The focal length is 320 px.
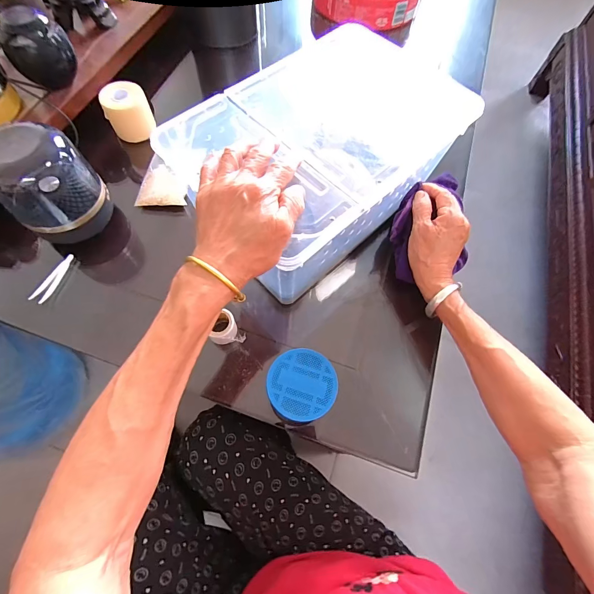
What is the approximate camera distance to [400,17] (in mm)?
680

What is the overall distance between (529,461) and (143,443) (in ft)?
1.087

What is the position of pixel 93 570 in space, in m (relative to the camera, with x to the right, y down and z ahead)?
(-0.126, 0.170, 0.197)

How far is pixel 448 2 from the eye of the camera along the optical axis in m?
0.858

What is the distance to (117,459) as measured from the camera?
0.694 ft

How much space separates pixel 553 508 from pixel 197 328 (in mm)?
323

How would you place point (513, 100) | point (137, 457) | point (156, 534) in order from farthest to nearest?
point (513, 100) → point (156, 534) → point (137, 457)

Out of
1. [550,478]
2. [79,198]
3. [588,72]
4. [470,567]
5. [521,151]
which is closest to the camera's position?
[550,478]

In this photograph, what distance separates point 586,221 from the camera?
0.820m

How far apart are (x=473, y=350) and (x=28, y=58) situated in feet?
2.263

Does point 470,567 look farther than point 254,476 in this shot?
Yes

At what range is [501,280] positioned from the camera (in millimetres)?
1017

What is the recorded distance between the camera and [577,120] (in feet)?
3.332

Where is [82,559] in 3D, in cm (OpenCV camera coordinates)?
(-13.2, 16.1, 19.5)

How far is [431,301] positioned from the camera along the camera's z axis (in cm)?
38.1

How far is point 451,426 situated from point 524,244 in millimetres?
622

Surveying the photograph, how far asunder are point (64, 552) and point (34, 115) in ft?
1.960

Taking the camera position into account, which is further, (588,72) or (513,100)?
(513,100)

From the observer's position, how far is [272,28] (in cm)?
86.0

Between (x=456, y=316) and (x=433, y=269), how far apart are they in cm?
6.0

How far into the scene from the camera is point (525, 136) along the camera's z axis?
1319mm

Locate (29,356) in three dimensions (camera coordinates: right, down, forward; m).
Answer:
(-0.574, 0.129, 0.681)
